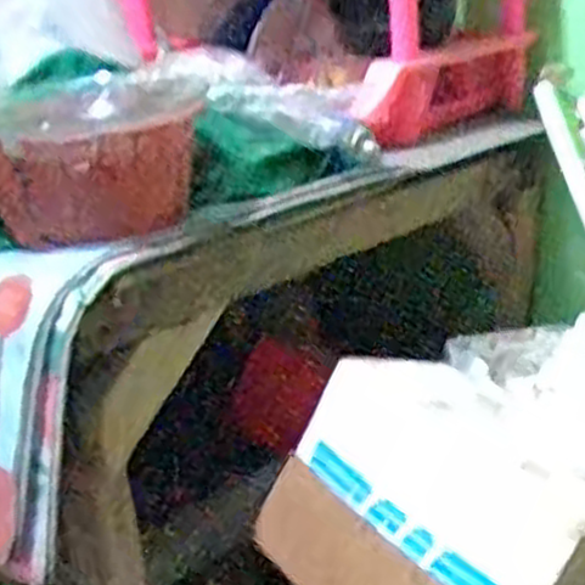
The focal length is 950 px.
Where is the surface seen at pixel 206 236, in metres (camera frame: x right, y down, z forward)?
(-0.071, -0.046, 0.818)

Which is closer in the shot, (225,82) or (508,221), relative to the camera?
(225,82)

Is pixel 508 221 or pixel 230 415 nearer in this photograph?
pixel 230 415

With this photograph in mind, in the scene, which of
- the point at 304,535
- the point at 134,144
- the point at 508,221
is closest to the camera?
the point at 134,144

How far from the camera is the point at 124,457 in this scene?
0.825 m

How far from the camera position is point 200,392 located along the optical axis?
86.2cm

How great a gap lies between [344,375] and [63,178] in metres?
0.294

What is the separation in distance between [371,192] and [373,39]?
223 mm

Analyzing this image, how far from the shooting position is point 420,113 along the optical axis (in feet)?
3.417

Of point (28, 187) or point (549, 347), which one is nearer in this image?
point (28, 187)

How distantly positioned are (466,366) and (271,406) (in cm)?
27.4

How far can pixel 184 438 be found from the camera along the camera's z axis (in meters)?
0.866

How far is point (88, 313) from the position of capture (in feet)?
2.427

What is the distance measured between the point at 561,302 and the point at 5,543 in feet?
2.525

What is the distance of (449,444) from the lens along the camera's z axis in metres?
0.829

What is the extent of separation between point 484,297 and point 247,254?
0.419 m

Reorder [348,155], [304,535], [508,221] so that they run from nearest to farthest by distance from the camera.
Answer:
[304,535] → [348,155] → [508,221]

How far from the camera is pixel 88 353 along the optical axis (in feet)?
2.484

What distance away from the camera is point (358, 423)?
0.856m

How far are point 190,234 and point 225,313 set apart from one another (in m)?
0.081

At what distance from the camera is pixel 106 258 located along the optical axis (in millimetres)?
751

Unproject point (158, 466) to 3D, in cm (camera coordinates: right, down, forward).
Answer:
(-11.6, 15.3, 85.6)

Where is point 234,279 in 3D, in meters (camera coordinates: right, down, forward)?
(-0.049, -0.011, 0.835)
